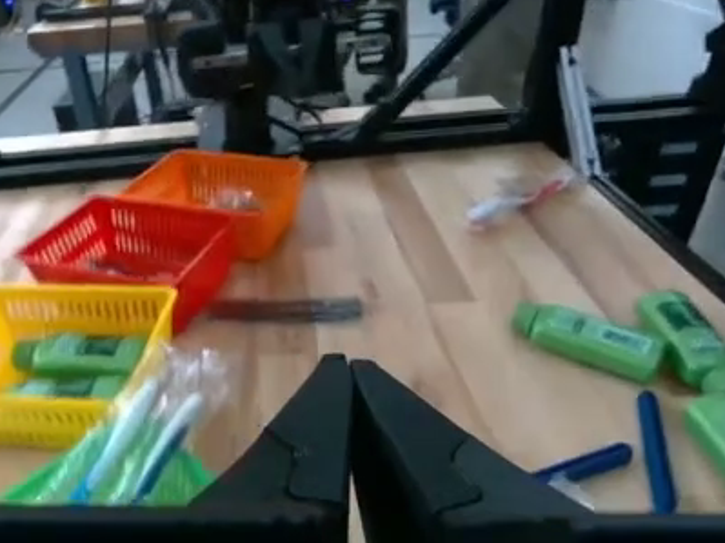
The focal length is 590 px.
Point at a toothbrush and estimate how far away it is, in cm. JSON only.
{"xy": [133, 416], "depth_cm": 30.1}
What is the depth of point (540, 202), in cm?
62.7
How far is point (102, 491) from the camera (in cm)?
28.5
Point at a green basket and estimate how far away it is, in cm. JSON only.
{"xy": [186, 478], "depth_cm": 30.2}
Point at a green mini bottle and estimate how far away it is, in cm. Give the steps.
Pixel: (602, 344)
Edge pixels: (579, 362), (595, 316)
Size in pixels = sqrt((595 - 579)^2 + (362 - 316)^2) = 49 px
Physical size: about 3.6 cm
Distance from the camera = focal length * physical size / size in pixels = 590 * 3.6 / 49 = 43.3 cm
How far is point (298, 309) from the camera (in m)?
0.49
